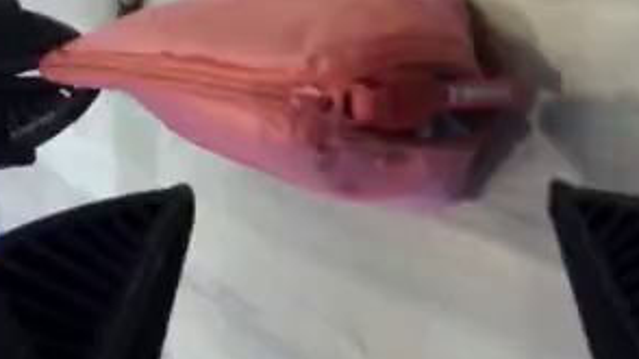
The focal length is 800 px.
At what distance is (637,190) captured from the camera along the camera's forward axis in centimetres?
23.9

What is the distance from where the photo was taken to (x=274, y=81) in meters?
0.25

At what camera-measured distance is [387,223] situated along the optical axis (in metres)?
0.34

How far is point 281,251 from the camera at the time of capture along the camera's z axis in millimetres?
421

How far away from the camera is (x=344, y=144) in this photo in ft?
0.80

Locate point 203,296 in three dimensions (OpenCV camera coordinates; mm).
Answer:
(-73, 73, 511)

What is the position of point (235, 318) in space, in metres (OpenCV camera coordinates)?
(-0.049, 0.082, 0.479)

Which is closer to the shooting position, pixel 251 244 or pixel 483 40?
pixel 483 40

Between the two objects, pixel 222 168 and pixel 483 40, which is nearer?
pixel 483 40

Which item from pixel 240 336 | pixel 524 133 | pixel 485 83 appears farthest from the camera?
pixel 240 336

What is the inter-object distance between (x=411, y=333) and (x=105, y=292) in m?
0.21

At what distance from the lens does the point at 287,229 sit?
1.354 ft

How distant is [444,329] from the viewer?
32.6cm

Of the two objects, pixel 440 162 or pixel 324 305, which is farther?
pixel 324 305

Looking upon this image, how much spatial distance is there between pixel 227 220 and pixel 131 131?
0.14m

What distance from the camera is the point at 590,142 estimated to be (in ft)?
0.82

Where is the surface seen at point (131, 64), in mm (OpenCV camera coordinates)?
(-72, -45, 308)

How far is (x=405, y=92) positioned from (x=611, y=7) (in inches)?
2.65

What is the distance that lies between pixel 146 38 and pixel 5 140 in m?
0.12

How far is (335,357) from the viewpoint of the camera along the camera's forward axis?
39.8 cm

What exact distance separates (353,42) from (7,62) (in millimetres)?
210

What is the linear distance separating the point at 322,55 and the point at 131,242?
0.10m

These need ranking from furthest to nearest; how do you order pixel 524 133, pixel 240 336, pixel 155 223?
1. pixel 240 336
2. pixel 524 133
3. pixel 155 223
